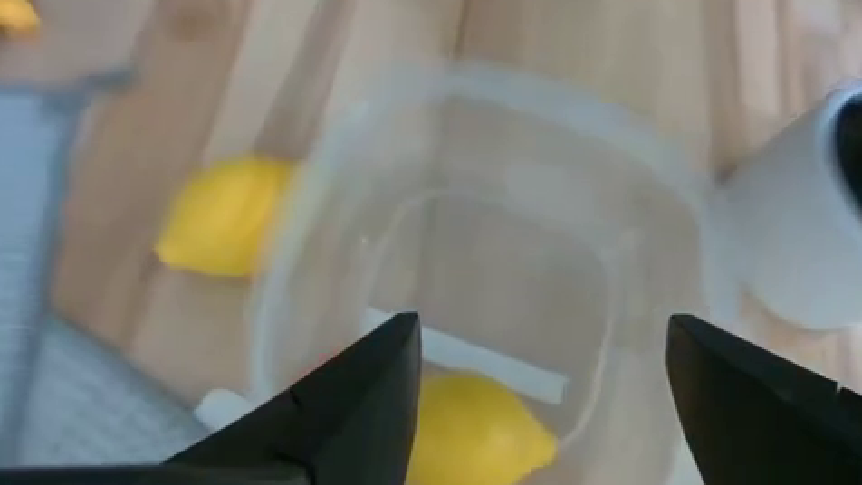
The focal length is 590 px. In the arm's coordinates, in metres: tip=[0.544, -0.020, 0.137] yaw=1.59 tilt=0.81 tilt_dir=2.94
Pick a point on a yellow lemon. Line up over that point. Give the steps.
Yellow lemon: pixel (484, 442)
Spot straight below the gripper: (472, 410)
Error right in the picture ≈ 0.004 m
Error up in the picture ≈ -0.009 m
Picture right, in the arm's axes = (cos(yaw), sin(yaw)) = (cos(1.59), sin(1.59)) = (-0.019, 1.000)
Picture up, in the arm's axes = (-sin(yaw), cos(yaw)) = (-1.000, -0.019)
Move = error right * picture right + error up * picture up = 0.004 * (-0.019, 1.000) + (-0.009) * (-1.000, -0.019) = (0.009, 0.004) m
Target = tip + move = (0.544, -0.020) + (0.009, 0.004) = (0.553, -0.016) m
Length of the move = sqrt(0.009^2 + 0.004^2) = 0.010 m
Already lined up (within 0.02 m)? 0.010 < 0.02, so yes
